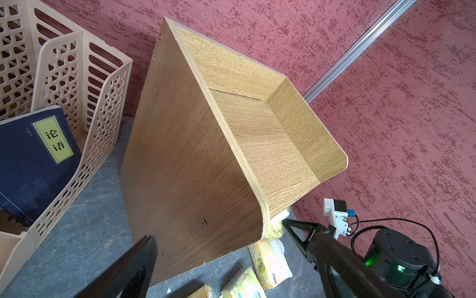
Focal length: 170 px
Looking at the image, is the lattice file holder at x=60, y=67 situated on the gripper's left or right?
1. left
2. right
1.

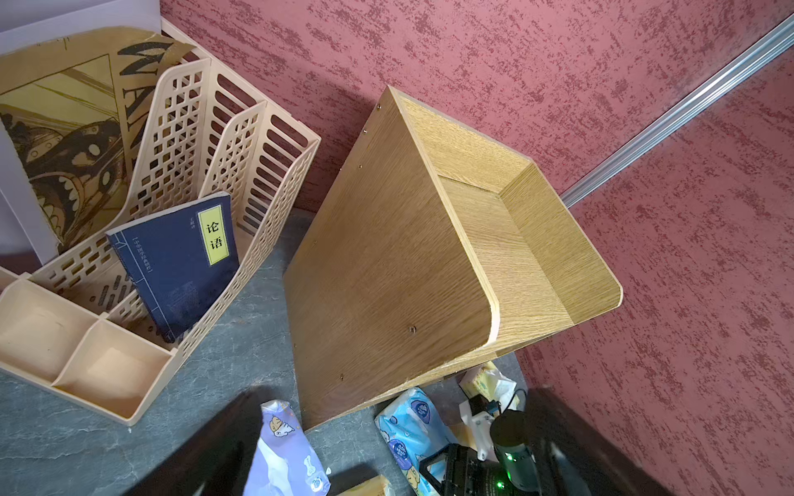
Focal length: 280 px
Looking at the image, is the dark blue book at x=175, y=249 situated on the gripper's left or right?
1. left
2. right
1.

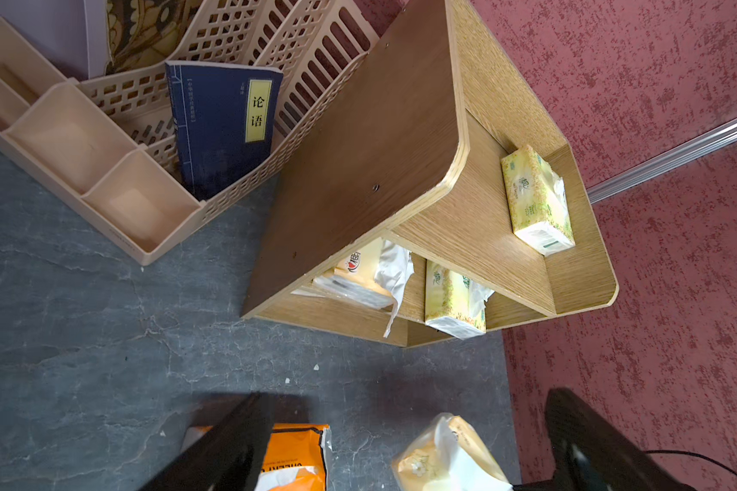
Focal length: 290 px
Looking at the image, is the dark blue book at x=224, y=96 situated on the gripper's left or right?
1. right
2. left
2.

